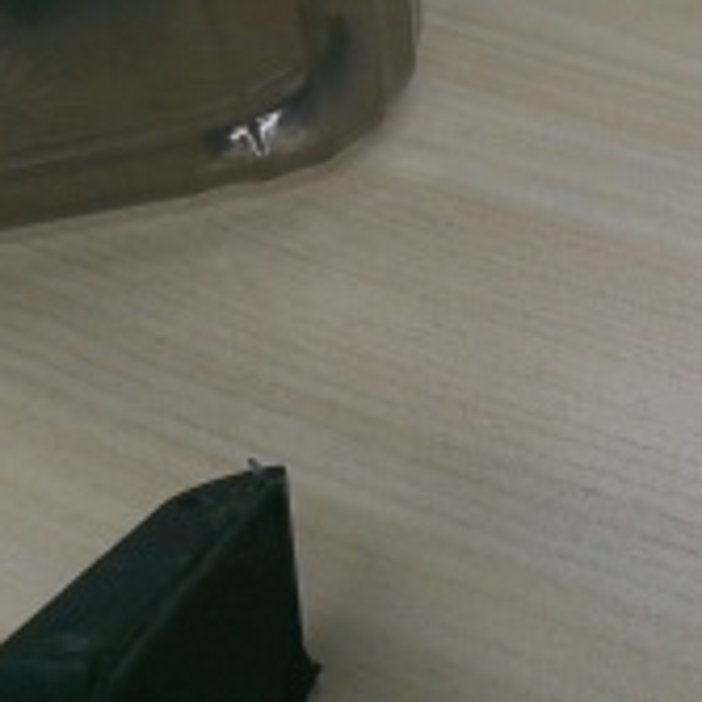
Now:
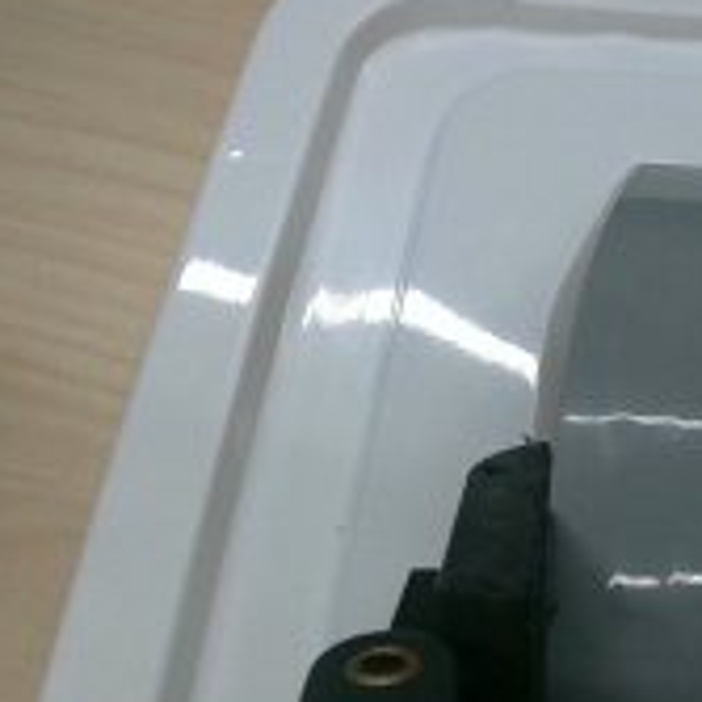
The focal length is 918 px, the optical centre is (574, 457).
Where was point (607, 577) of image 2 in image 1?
out of view
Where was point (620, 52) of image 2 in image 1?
out of view
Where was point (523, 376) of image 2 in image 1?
out of view
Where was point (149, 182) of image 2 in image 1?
out of view
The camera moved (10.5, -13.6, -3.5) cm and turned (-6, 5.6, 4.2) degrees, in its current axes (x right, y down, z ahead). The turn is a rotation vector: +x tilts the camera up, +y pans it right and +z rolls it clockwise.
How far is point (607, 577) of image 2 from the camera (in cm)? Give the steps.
Same point in image 1: out of view, so can't triangulate
Depth by eye ≈ 8.8 cm
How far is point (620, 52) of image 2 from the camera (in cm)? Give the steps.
Same point in image 1: out of view, so can't triangulate
Depth by eye ≈ 23.7 cm
